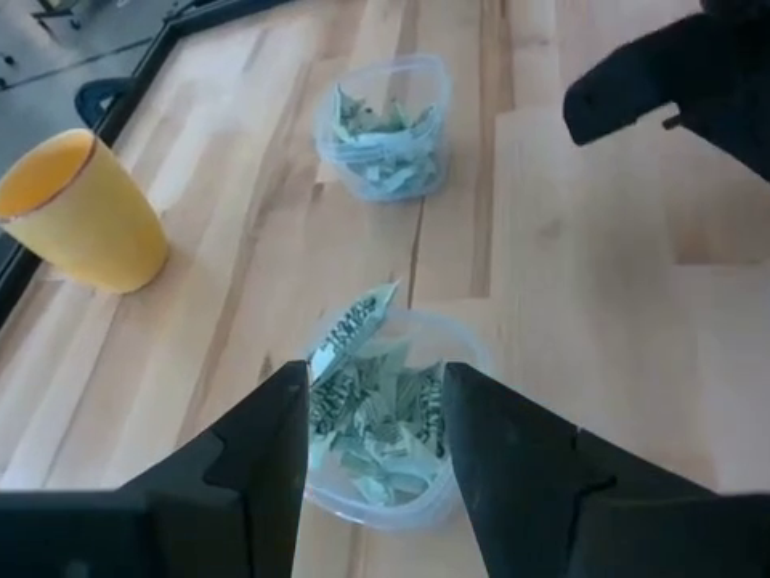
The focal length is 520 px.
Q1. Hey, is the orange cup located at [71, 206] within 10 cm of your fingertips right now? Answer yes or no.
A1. no

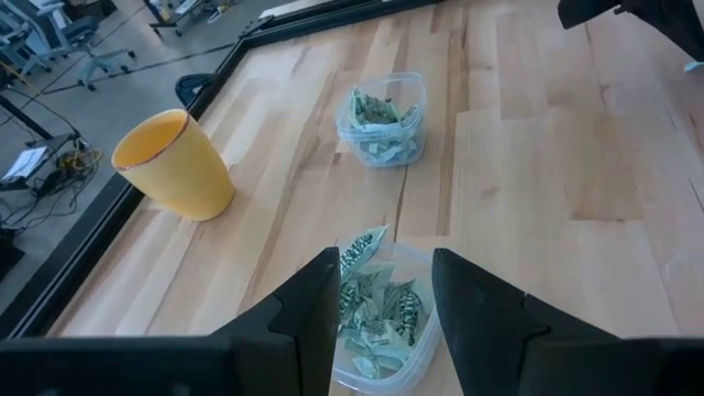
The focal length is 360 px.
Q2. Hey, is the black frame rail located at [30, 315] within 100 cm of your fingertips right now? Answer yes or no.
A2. yes

